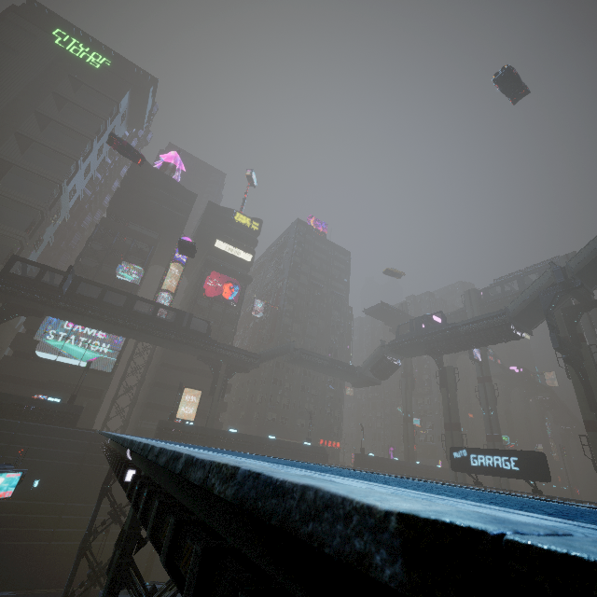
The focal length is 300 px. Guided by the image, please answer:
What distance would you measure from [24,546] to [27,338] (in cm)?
2323

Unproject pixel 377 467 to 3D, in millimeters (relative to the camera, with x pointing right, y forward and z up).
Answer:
(12625, 47812, -27119)

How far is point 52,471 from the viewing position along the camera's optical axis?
2742 centimetres

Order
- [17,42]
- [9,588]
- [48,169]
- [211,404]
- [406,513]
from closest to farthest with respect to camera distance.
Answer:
[406,513] → [9,588] → [211,404] → [48,169] → [17,42]

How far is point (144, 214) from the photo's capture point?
5156 cm

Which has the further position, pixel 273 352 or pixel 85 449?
pixel 273 352

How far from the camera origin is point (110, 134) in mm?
36156

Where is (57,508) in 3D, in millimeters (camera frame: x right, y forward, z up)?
(-21596, 26734, -18839)

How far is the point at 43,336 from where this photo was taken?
3847cm

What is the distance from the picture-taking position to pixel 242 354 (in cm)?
4169

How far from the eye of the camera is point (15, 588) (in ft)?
79.2

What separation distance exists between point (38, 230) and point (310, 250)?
5075 centimetres

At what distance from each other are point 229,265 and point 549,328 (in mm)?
49324

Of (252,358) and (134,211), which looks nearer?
(252,358)

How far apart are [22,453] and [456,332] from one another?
48334 mm

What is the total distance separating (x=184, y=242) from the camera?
3431 centimetres

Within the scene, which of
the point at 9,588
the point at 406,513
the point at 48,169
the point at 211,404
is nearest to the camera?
the point at 406,513

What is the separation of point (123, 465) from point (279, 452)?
3263 centimetres

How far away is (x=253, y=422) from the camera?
52.7 meters

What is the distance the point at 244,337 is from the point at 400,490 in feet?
239

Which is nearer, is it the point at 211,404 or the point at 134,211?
the point at 211,404

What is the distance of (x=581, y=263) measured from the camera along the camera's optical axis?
30.7m

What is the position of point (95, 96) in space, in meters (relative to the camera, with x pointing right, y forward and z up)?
(-40.57, 59.69, 40.38)
